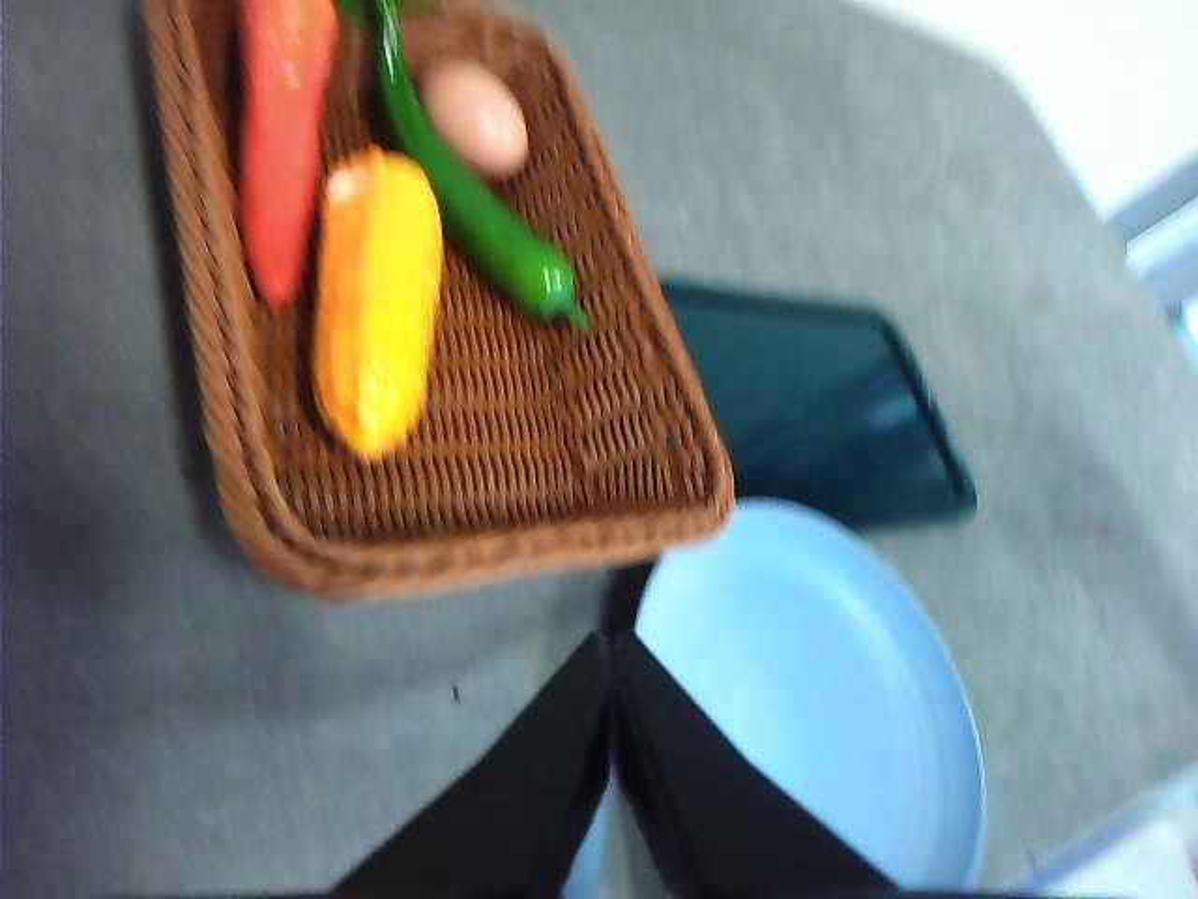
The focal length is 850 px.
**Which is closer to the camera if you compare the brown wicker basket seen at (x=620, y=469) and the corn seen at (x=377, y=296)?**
The corn.

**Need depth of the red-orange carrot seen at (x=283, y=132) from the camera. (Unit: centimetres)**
About 33.3 cm.

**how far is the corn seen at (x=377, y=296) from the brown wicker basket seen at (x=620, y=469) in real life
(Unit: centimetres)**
About 12.7 cm.

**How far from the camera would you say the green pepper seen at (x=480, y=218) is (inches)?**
About 15.2 in.

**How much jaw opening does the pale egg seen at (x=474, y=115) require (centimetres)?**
About 4.0 cm.

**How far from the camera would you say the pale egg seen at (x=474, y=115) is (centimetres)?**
About 40.4 cm.

